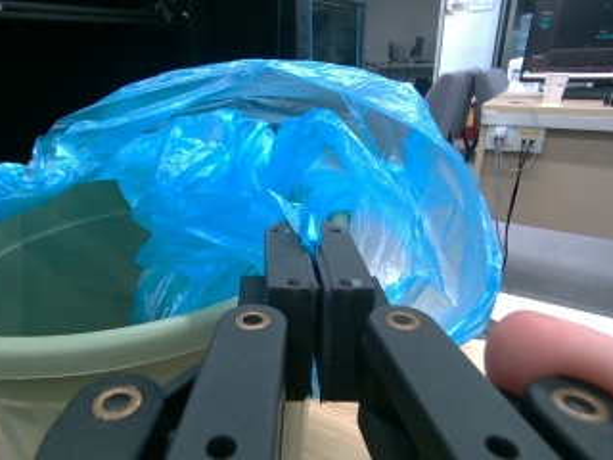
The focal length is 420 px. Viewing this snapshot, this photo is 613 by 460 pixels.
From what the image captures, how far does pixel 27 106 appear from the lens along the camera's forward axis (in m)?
1.10

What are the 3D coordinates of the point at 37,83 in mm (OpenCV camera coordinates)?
(-760, -415, 1105)

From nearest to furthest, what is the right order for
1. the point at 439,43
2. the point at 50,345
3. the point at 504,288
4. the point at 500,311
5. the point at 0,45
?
1. the point at 50,345
2. the point at 500,311
3. the point at 0,45
4. the point at 504,288
5. the point at 439,43

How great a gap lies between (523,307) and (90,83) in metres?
1.30

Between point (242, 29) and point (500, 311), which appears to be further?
point (242, 29)

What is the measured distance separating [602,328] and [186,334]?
1.582 feet

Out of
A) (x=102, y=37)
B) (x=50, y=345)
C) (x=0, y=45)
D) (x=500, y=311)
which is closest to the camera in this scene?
(x=50, y=345)

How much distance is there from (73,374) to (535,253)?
2.34 m

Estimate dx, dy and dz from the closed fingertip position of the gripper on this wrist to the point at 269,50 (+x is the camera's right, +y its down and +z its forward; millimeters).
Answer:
(-127, -613, 1285)

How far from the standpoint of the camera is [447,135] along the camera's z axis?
3.54 meters

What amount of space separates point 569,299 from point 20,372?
201.3 centimetres

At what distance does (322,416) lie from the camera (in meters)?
0.34

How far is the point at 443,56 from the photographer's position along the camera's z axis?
4.77 metres

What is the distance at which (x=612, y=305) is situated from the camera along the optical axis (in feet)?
5.67

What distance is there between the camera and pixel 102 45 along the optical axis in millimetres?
1238

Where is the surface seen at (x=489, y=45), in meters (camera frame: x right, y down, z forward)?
(1.918, -1.953, 4.556)

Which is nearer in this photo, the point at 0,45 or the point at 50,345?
the point at 50,345

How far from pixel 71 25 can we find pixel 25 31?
0.14 meters

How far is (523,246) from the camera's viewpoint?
87.15 inches

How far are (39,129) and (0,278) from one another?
44.62 inches

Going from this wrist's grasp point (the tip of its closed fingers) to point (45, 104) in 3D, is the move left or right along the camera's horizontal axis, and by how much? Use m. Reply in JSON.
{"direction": "left", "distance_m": 0.755}

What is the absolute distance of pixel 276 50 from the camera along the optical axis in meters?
1.39

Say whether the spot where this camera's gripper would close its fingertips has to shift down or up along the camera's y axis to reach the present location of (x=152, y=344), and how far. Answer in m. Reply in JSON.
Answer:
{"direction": "down", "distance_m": 0.030}

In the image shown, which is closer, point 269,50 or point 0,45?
point 0,45

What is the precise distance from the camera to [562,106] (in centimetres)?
144.9

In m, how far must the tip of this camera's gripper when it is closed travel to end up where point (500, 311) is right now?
0.44

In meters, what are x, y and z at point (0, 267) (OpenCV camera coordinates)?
(-0.181, 0.022, 0.229)
